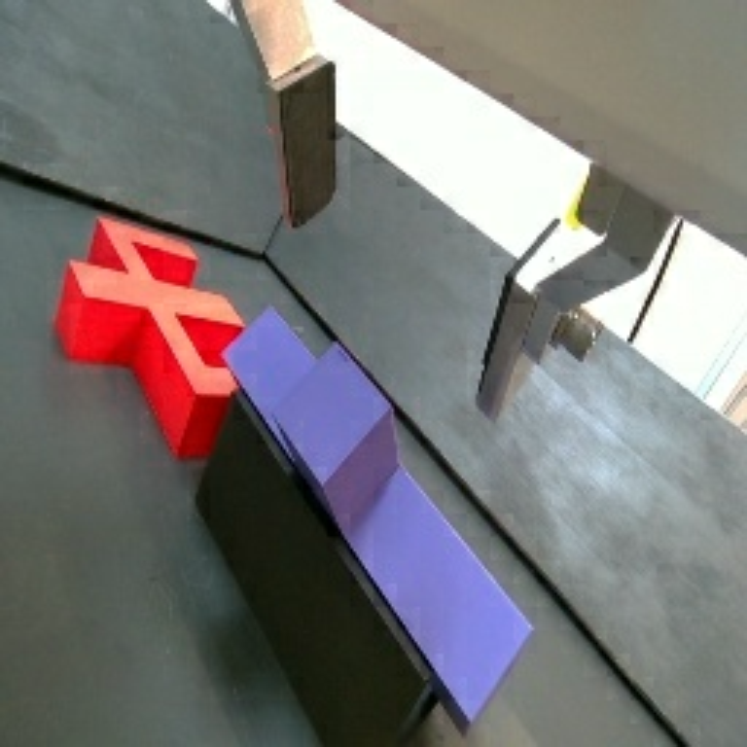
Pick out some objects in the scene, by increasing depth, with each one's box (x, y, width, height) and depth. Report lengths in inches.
1. purple plastic block: [274, 344, 126, 184], 6.0 in
2. purple plastic block: [344, 467, 187, 262], 6.2 in
3. purple plastic block: [225, 306, 90, 140], 8.3 in
4. red plastic block: [55, 219, 190, 239], 9.8 in

